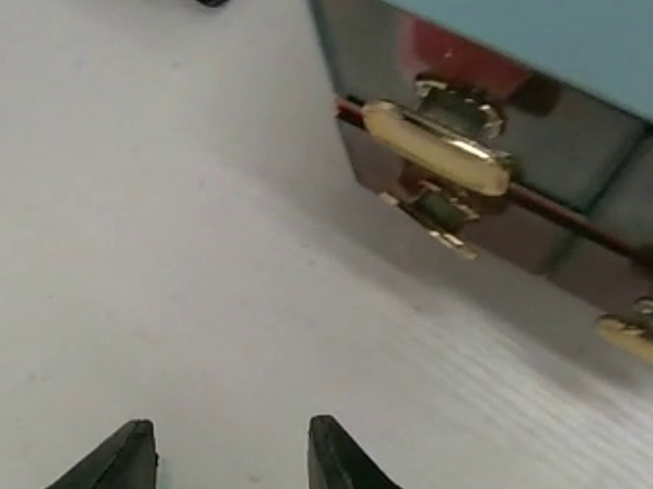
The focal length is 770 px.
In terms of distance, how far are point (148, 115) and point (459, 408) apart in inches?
6.97

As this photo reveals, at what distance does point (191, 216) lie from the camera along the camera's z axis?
318 mm

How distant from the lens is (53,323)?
315mm

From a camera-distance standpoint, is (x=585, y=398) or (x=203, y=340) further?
(x=203, y=340)

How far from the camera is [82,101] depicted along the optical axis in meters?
0.34

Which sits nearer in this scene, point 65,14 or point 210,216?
point 210,216

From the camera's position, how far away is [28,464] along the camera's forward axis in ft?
0.99

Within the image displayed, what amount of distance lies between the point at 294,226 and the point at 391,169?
5.8 centimetres

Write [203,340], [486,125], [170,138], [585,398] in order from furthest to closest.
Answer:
[170,138], [203,340], [585,398], [486,125]

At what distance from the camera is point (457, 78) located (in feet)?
0.60

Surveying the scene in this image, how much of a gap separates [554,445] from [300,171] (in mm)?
143

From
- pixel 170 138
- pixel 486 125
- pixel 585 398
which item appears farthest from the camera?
pixel 170 138

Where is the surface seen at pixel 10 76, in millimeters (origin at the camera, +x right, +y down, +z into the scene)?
(-143, -76, 346)

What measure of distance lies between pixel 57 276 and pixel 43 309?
0.050 ft

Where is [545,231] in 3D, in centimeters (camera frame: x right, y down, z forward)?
(6.5, -0.3, 23.9)

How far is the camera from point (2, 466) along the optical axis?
0.30 m

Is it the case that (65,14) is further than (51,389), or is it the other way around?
(65,14)

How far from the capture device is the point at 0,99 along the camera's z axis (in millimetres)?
344

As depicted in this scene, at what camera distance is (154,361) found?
30.5cm

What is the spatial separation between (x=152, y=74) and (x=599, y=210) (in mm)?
206

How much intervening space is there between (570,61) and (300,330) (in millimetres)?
168

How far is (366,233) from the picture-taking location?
307 mm

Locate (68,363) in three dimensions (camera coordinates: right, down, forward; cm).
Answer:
(-10.7, 4.9, 30.9)
